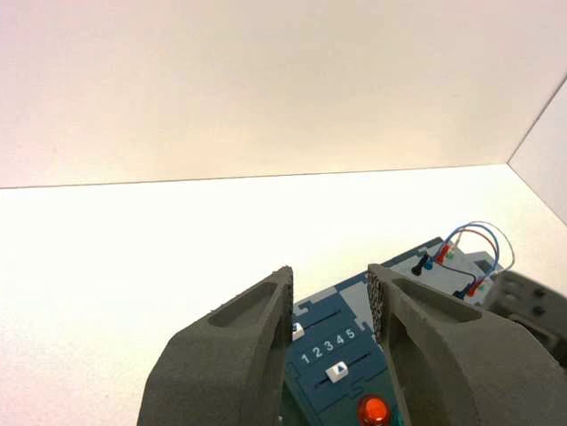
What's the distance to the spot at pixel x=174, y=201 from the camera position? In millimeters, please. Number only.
627
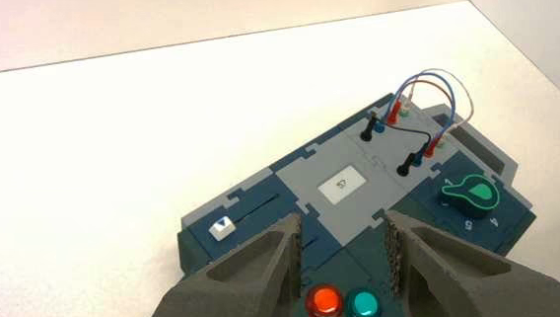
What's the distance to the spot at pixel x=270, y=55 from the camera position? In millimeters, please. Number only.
660
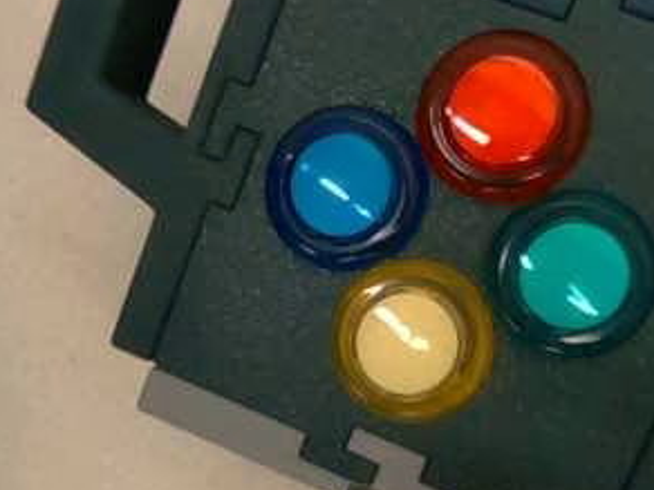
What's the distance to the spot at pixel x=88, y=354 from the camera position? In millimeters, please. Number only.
299
